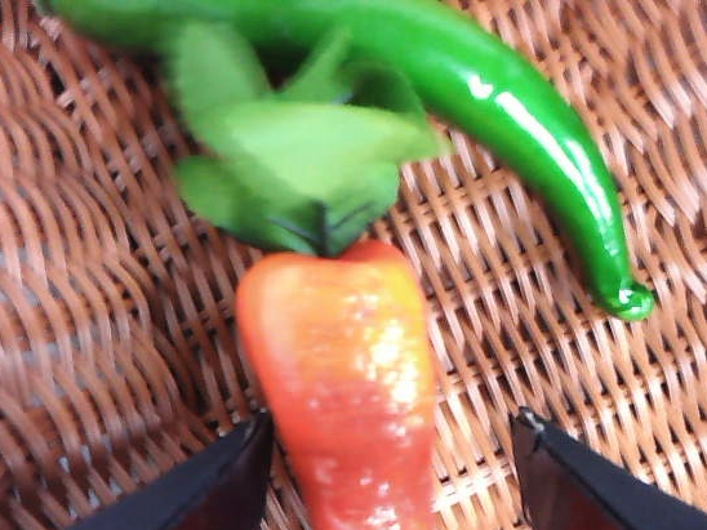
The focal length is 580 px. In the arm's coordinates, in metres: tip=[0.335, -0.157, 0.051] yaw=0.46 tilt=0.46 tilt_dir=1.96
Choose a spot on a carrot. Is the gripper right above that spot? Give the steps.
Carrot: pixel (346, 412)
Spot straight below the gripper: (394, 435)
Gap right in the image ≈ -0.010 m
Gap up in the image ≈ 0.008 m
Image right, in the arm's axes = (cos(yaw), sin(yaw)) = (cos(0.46), sin(0.46)) = (0.896, 0.444)
Image up, in the arm's axes = (-sin(yaw), cos(yaw)) = (-0.444, 0.896)
Move = gap right × image right + gap up × image up = -0.010 × (0.896, 0.444) + 0.008 × (-0.444, 0.896) = (-0.013, 0.003) m
New position = tip + move = (0.335, -0.157) + (-0.013, 0.003) = (0.322, -0.154) m
Distance to move = √((-0.013)² + 0.003²) = 0.013 m
Lined up (within 0.02 m)? 0.013 < 0.02, so yes
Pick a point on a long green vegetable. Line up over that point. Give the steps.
Long green vegetable: pixel (514, 116)
Spot straight below the gripper: (394, 435)
Gap right in the image ≈ 0.027 m
Gap up in the image ≈ 0.073 m
Image right, in the arm's axes = (cos(yaw), sin(yaw)) = (cos(0.46), sin(0.46)) = (0.896, 0.444)
Image up, in the arm's axes = (-sin(yaw), cos(yaw)) = (-0.444, 0.896)
Move = gap right × image right + gap up × image up = 0.027 × (0.896, 0.444) + 0.073 × (-0.444, 0.896) = (-0.008, 0.077) m
New position = tip + move = (0.335, -0.157) + (-0.008, 0.077) = (0.327, -0.080) m
Distance to move = √((-0.008)² + 0.077²) = 0.077 m
Lined up to begin with (within 0.02 m)? 0.077 ≥ 0.02, so no
